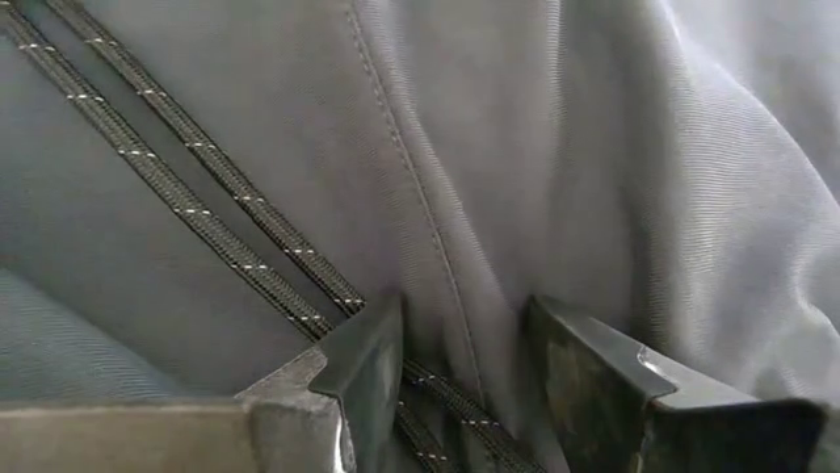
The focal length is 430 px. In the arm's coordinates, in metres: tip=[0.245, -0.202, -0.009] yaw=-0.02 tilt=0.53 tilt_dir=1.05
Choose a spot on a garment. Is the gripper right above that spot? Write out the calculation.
Garment: at (570, 150)
Where the gripper would land: (463, 314)
Gap right in the image ≈ 0.025 m
Gap up in the image ≈ 0.042 m
Image right, in the arm's axes = (cos(yaw), sin(yaw)) = (cos(-0.02), sin(-0.02)) = (1.000, -0.020)
Image up, in the arm's axes = (-sin(yaw), cos(yaw)) = (0.020, 1.000)
Move = gap right × image right + gap up × image up = 0.025 × (1.000, -0.020) + 0.042 × (0.020, 1.000) = (0.026, 0.042) m
Target = tip + move = (0.245, -0.202) + (0.026, 0.042) = (0.271, -0.160) m
Length of the move = √(0.026² + 0.042²) = 0.049 m
Lined up (within 0.02 m)? 0.049 ≥ 0.02, so no
